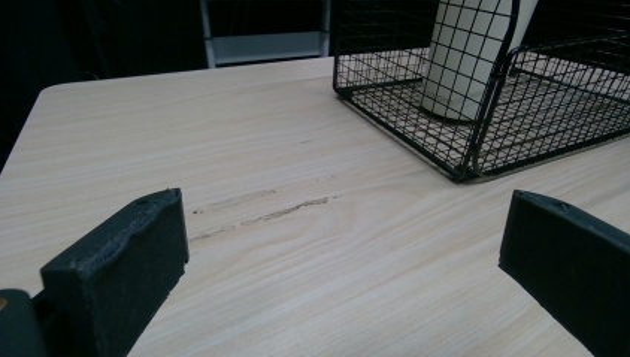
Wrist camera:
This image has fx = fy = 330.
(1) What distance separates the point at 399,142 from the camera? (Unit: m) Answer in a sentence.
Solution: The distance between the lens and the point at 399,142 is 0.309 metres.
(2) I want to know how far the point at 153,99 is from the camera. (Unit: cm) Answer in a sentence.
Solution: The distance between the lens and the point at 153,99 is 38.9 centimetres.
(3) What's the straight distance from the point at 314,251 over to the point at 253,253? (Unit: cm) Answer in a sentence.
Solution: The vector from the point at 314,251 to the point at 253,253 has a length of 3.6 centimetres.
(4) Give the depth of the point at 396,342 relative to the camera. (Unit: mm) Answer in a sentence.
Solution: The estimated depth of the point at 396,342 from the camera is 147 millimetres.
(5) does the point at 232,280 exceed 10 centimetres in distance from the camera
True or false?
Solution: True.
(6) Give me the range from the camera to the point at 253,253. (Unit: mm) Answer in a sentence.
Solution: Measured from the camera, the point at 253,253 is 191 millimetres away.
